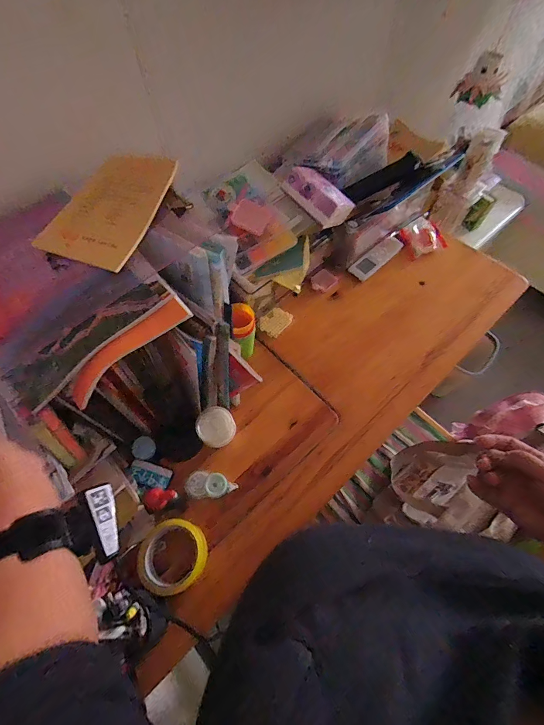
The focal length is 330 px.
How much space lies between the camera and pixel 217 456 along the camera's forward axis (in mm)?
616

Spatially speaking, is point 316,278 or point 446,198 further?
point 446,198

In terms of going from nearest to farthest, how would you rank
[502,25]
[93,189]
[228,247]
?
[93,189] → [228,247] → [502,25]

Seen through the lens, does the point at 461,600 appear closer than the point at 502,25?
Yes

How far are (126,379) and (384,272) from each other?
2.155 ft

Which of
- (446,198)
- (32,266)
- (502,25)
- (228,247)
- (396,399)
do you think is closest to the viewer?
(32,266)

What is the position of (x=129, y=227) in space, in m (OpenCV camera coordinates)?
(-0.183, -0.174, 0.426)

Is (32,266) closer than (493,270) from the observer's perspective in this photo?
Yes

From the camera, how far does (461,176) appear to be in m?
1.111

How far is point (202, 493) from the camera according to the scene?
1.882ft

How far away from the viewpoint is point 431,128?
1.162 m

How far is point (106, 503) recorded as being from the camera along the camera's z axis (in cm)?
32.3

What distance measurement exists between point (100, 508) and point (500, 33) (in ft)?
3.981

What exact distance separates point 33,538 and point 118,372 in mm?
200

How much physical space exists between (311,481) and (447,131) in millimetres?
1273

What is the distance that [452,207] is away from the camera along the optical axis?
119.1cm

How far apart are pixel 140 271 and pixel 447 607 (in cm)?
43.4

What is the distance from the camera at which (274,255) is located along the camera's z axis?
60.9 centimetres

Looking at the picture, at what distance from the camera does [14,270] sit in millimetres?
413

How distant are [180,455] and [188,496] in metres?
0.077

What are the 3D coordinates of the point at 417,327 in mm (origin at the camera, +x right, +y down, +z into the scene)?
(366, -87, 831)

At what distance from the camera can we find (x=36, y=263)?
41.6cm

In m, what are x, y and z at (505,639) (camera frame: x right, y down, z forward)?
(0.105, 0.124, 0.148)
